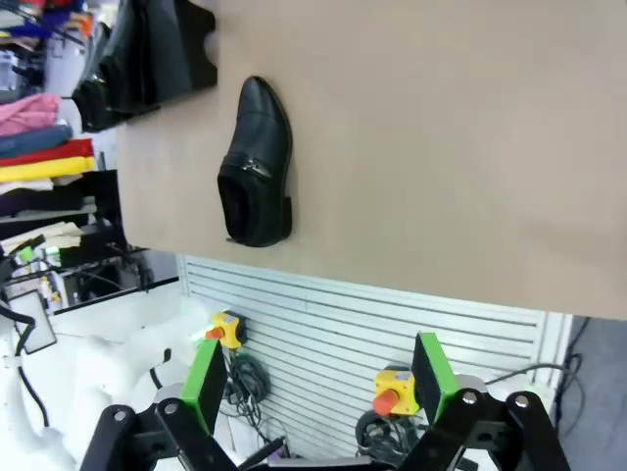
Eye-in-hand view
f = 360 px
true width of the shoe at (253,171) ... 0.097 meters
